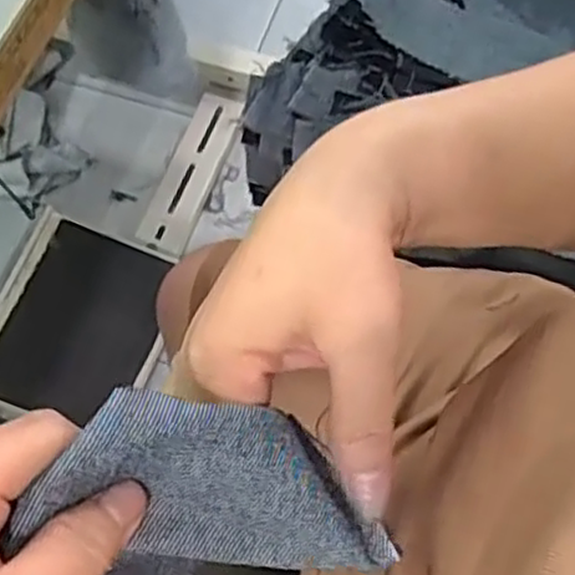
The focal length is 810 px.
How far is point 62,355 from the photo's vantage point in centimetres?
99.9

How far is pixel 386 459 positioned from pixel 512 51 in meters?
0.48

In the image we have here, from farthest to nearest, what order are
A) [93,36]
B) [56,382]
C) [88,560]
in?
[56,382]
[93,36]
[88,560]

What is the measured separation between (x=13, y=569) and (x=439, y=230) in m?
0.18

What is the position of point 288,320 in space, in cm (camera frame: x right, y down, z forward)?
(0.0, 1.0, 24.6)

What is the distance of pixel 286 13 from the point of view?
1370 mm

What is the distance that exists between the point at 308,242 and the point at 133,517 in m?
0.10

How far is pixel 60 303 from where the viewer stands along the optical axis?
102.3 centimetres

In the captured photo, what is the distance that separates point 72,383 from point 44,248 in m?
0.19

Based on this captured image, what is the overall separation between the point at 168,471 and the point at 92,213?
1.01m

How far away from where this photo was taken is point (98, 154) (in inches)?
48.61

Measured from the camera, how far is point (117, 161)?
124.4 centimetres

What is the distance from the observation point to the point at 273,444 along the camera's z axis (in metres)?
0.25

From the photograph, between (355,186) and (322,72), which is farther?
(322,72)

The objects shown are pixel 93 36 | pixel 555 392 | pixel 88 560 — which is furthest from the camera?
pixel 93 36

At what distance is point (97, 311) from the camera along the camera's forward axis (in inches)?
40.47

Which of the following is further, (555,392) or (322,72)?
(322,72)

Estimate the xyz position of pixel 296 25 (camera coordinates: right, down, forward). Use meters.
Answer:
(0.015, -0.429, 1.331)

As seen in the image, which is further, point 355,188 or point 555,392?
point 555,392

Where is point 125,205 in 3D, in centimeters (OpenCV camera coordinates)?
(-24.2, -12.1, 120.0)

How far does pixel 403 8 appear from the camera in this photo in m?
0.64

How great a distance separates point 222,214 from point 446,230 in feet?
2.98

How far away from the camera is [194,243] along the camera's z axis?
3.821 ft
